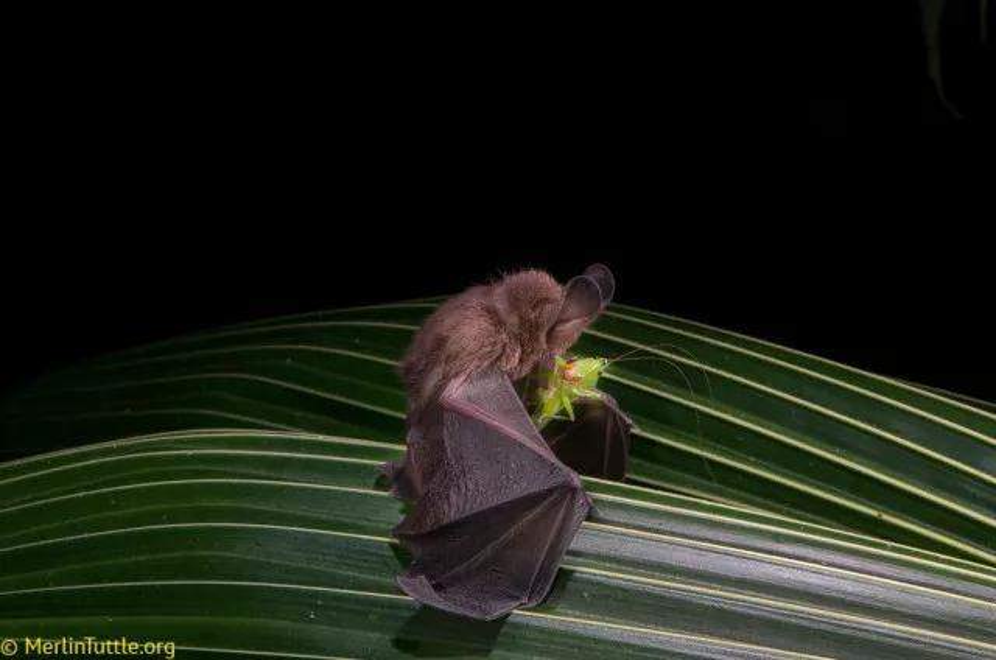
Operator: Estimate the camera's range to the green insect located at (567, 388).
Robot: 33.0 centimetres
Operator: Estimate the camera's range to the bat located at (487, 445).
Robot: 30.4 centimetres
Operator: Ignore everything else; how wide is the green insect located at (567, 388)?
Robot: 0.9 centimetres
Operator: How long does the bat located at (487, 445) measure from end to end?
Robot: 7.0 centimetres
